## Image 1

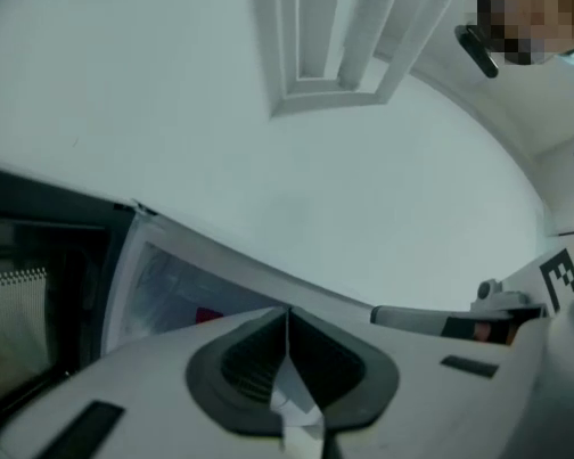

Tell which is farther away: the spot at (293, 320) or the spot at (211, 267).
the spot at (211, 267)
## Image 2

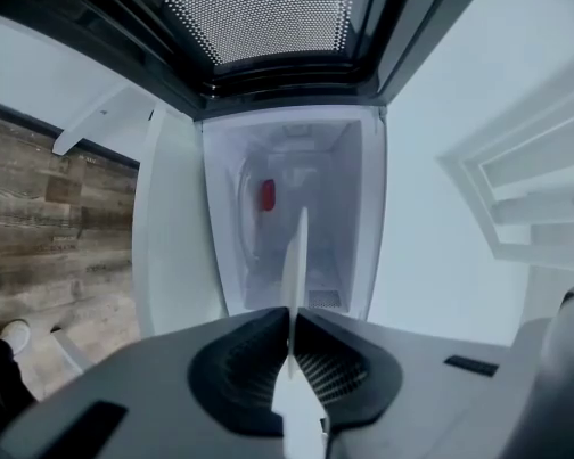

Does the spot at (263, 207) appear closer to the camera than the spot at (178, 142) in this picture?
no
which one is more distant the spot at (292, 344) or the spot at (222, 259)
the spot at (222, 259)
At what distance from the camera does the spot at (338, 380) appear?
6.4 centimetres
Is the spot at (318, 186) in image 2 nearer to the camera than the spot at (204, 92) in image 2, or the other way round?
the spot at (204, 92) in image 2
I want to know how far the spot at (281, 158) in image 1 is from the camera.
75.0 centimetres
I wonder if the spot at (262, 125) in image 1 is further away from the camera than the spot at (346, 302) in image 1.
yes
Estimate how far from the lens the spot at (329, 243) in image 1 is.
69.6 centimetres
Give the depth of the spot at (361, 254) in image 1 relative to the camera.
68.9 centimetres
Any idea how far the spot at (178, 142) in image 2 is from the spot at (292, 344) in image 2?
22.5 centimetres
